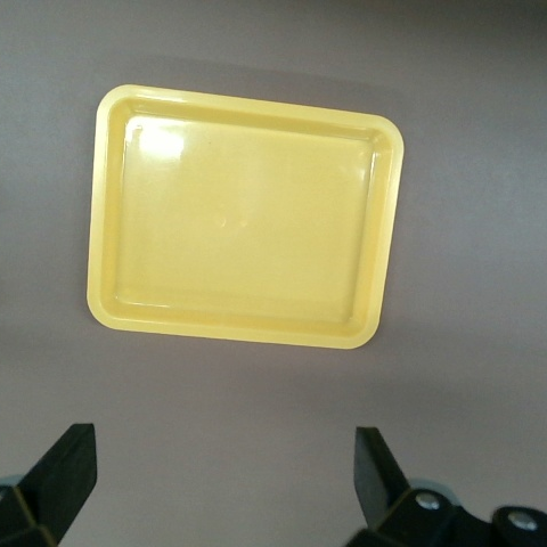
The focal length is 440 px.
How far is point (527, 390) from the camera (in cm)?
56.7
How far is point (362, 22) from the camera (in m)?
0.489
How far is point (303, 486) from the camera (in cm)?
56.8
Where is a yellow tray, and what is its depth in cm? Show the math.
Location: (242, 211)
Endpoints: (92, 203), (390, 238)
Size in the image = sqrt((390 - 92)^2 + (238 - 203)^2) = 300 px
Real size: about 33.1 cm
Depth = focal length * real size / size in the image = 440 * 33.1 / 300 = 48.5 cm
